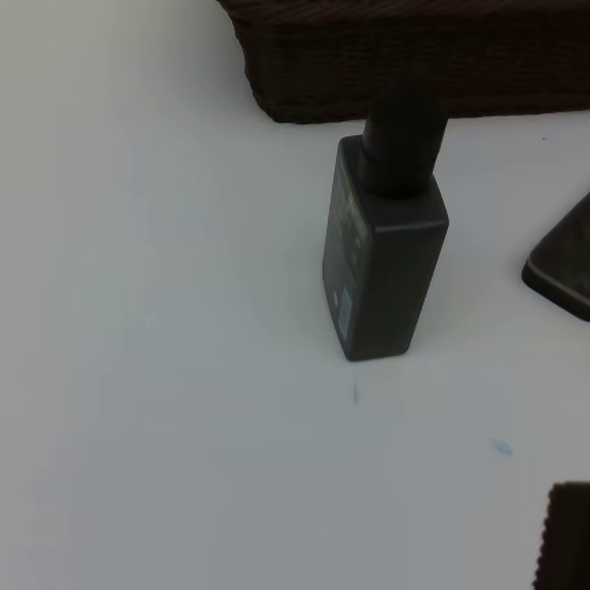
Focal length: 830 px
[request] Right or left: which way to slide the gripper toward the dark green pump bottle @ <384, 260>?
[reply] right
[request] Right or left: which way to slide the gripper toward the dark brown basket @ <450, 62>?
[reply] right
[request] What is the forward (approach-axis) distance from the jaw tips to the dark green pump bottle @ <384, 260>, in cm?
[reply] 22.7 cm
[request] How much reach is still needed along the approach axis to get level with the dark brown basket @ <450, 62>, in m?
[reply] 0.390 m
